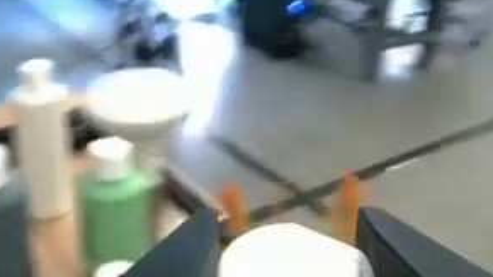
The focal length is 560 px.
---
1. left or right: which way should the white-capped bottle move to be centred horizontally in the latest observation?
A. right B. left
A
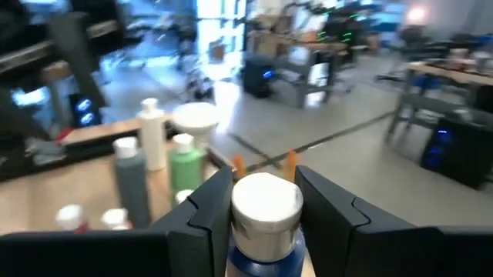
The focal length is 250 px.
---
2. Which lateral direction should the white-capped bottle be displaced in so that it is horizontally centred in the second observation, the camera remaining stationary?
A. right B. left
A
